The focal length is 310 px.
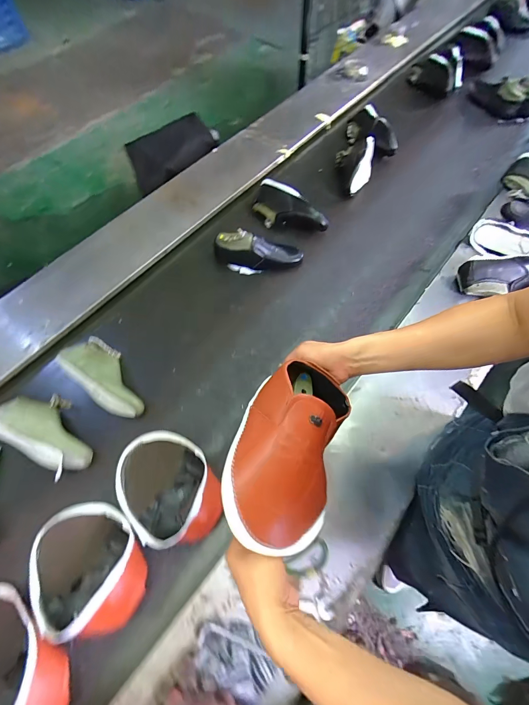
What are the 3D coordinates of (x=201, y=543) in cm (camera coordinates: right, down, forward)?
(-13.2, 40.1, 66.0)

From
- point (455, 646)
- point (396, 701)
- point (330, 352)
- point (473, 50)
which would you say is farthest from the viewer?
point (473, 50)

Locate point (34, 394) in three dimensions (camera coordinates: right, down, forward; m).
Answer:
(-0.563, 0.102, 0.770)

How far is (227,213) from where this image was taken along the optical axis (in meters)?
1.02

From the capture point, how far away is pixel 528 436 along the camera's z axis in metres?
0.28

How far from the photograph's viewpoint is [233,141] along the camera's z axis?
3.580 feet

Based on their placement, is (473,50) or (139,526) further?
(473,50)

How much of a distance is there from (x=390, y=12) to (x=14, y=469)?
2158mm

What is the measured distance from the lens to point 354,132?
1.05 m

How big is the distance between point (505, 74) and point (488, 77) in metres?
0.08

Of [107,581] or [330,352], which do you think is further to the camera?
[107,581]

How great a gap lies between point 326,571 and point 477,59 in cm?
172.3

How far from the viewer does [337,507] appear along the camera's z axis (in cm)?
72.8

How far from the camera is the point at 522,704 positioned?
0.49 m

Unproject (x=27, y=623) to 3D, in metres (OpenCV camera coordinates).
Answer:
(-0.404, 0.463, 0.537)

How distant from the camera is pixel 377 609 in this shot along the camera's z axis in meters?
1.08

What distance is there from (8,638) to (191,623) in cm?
33.0

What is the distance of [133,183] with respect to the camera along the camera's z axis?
170.5 cm

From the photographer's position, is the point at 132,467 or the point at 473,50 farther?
the point at 473,50

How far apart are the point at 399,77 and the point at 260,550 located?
1.63 m

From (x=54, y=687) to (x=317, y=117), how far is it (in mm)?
1620

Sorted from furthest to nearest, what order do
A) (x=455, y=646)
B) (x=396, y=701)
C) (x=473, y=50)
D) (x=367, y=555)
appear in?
(x=473, y=50), (x=455, y=646), (x=367, y=555), (x=396, y=701)

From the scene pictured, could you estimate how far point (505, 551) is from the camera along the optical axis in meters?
0.32
